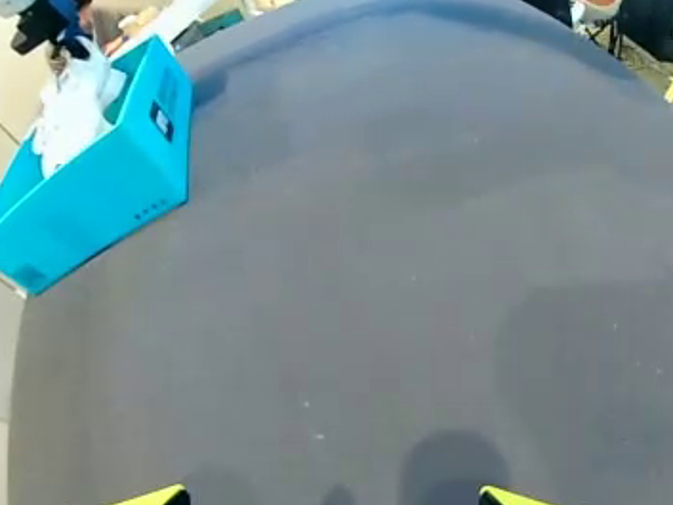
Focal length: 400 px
Verify: the surface at (559, 54) has smaller depth from the camera than the surface at (500, 166). Answer yes or no.

No

How far is the surface at (149, 389) from where the picture was taken in centimeters? Answer in a sentence.

The camera depth at the surface at (149, 389) is 33.4 centimetres.

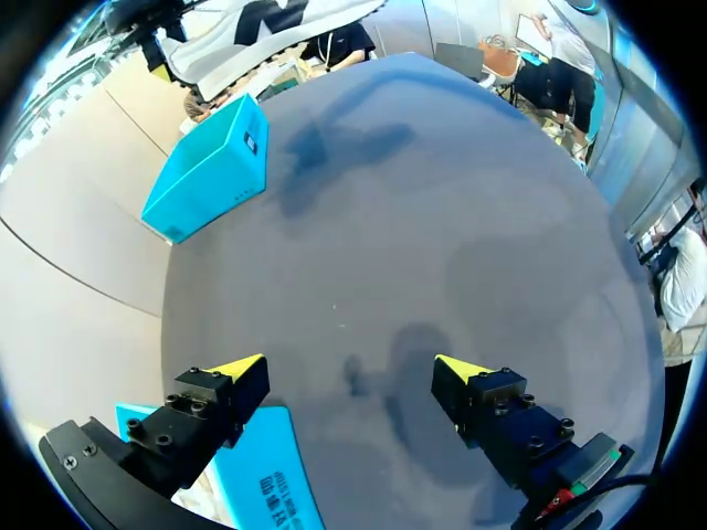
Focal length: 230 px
Verify: the surface at (357, 128) has smaller depth from the camera than the surface at (304, 260). Answer yes or no.

No

How far is the surface at (242, 301) from where the picture was taken in centimeters? Answer in a sentence.

The camera depth at the surface at (242, 301) is 35.1 centimetres.

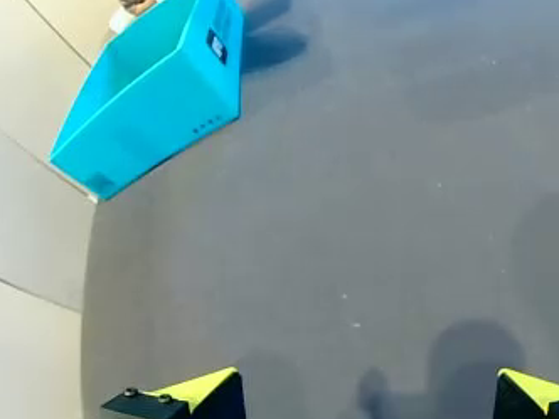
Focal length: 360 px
Verify: the surface at (384, 278) has smaller depth from the camera than the surface at (268, 46). Answer yes or no.

Yes

How far is the surface at (189, 175) from where the picture was taken in centimeters? Answer in a sentence.

The camera depth at the surface at (189, 175) is 48.9 centimetres.

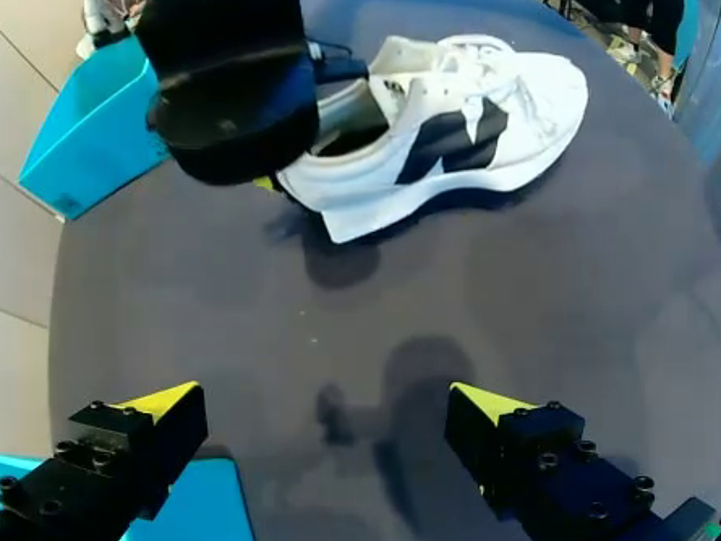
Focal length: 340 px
Verify: the surface at (132, 123) has smaller depth from the camera than the surface at (294, 41). Answer yes or no.

No

How far is the surface at (162, 413) from where the picture was taken in centimeters? Answer in a sentence.

The camera depth at the surface at (162, 413) is 7.2 centimetres.

